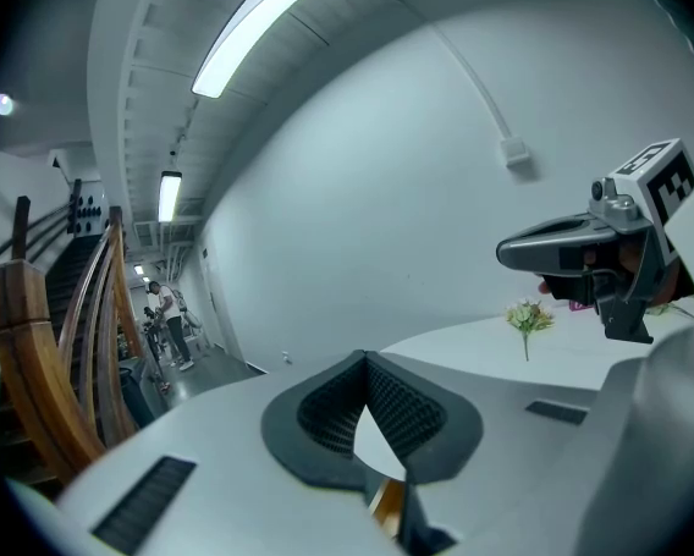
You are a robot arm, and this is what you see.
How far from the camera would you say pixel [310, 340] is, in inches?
From where the picture was taken, pixel [310, 340] is about 49.9 inches away.
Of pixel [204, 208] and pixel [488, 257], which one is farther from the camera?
Comparing how far pixel [488, 257] and pixel [204, 208] are from the camera, the farther is pixel [204, 208].
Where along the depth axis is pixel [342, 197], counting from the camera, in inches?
The distance from the camera to pixel [342, 197] is 34.1 inches.
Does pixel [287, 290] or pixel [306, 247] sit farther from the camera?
Seen from the camera, of pixel [287, 290] and pixel [306, 247] the further one is pixel [287, 290].
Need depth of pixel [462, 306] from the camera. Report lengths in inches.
The depth of pixel [462, 306] is 25.3 inches.
